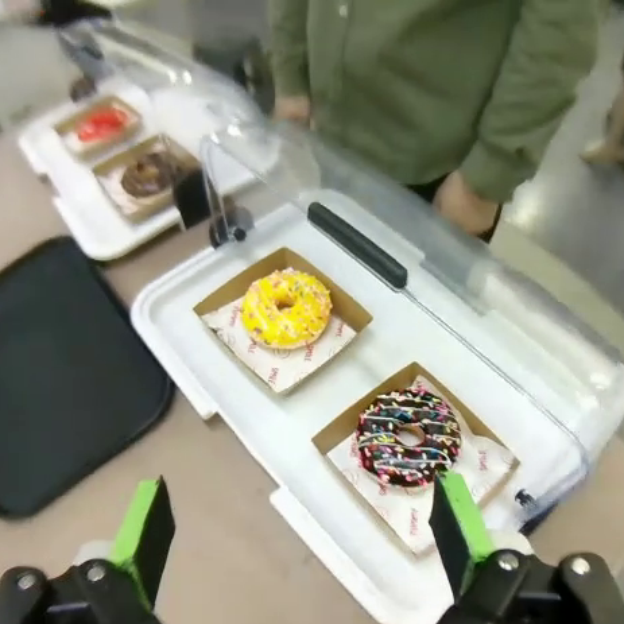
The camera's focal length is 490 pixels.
Q: Lit by the same flash from equal distance, which of the black tray near x=54, y=384 or the yellow donut near x=287, y=303 would block more of the light?
A: the black tray
Q: Would the NumPy slice img[:, :img.shape[1] // 2] include the sprinkled chocolate donut near x=414, y=410?
A: no
Q: Which would you need a bigger bag to carry, the yellow donut near x=287, y=303 or the black tray near x=54, y=384?
A: the black tray
Q: If a bug swapped left and right in a detector, which object would it wrongly call the left one, the sprinkled chocolate donut near x=414, y=410 or the yellow donut near x=287, y=303?
A: the sprinkled chocolate donut
